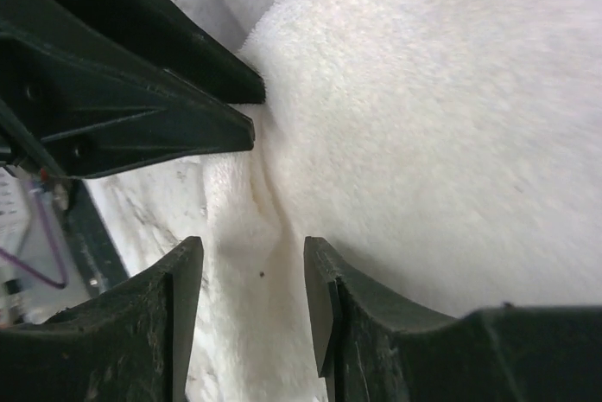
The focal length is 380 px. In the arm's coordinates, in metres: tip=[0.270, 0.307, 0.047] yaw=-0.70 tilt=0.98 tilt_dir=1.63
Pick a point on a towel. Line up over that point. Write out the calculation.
Towel: pixel (442, 156)
Where the gripper would land: (290, 231)
Offset right in the picture ≈ 0.063 m
Offset up in the picture ≈ 0.039 m
Picture right, in the arm's axes = (cos(yaw), sin(yaw)) = (cos(-0.70), sin(-0.70)) = (0.765, -0.644)
Picture up, in the arm's axes = (-sin(yaw), cos(yaw)) = (0.644, 0.765)
Move = offset right * picture right + offset up * picture up = 0.063 * (0.765, -0.644) + 0.039 * (0.644, 0.765) = (0.073, -0.011) m
New position = tip + move = (0.270, 0.307) + (0.073, -0.011) = (0.343, 0.296) m
Distance to move = sqrt(0.073^2 + (-0.011)^2) = 0.074 m
Lined up before moving (within 0.02 m)? 0.074 >= 0.02, so no
